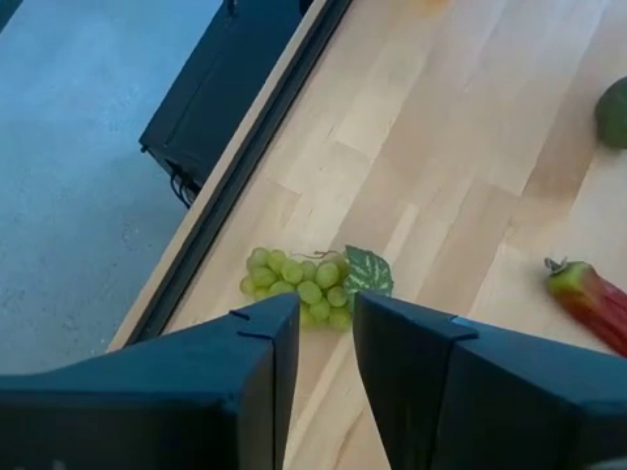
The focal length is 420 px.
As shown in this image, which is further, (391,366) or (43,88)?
(43,88)

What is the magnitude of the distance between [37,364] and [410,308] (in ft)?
4.435

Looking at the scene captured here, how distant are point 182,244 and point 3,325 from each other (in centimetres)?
111.6

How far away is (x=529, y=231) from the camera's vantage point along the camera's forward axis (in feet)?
1.372

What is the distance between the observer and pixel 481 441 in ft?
0.170

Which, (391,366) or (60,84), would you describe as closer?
(391,366)

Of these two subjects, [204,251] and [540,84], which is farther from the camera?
[540,84]

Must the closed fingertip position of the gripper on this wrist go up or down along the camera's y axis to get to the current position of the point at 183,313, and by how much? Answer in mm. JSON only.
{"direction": "down", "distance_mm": 54}

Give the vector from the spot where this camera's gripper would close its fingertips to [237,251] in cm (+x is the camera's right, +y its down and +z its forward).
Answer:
(-7.8, -0.4, 29.6)

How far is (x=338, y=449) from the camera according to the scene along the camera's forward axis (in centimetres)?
36.9

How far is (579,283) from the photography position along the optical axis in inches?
14.76

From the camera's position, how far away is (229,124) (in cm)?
82.2

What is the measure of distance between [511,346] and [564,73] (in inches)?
19.39

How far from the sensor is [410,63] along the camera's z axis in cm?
45.6

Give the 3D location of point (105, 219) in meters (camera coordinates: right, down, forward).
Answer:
(-0.633, -0.045, 1.245)

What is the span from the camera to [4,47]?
4.540ft

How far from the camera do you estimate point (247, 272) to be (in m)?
0.399

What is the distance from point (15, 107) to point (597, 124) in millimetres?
1587

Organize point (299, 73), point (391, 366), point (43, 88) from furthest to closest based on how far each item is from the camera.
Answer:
point (43, 88)
point (299, 73)
point (391, 366)

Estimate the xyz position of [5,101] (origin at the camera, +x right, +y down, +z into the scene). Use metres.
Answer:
(-1.023, -0.445, 1.338)

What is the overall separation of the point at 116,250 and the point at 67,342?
292 millimetres

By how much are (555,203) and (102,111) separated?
4.434 feet

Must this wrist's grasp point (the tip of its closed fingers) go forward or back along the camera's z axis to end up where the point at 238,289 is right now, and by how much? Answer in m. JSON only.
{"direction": "forward", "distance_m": 0.287}

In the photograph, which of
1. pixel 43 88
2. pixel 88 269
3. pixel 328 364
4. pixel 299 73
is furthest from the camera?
pixel 43 88

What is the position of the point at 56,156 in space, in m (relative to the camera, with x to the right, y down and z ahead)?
(-0.819, -0.252, 1.296)

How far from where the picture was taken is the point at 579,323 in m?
0.399

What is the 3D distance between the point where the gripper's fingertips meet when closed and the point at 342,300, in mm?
246
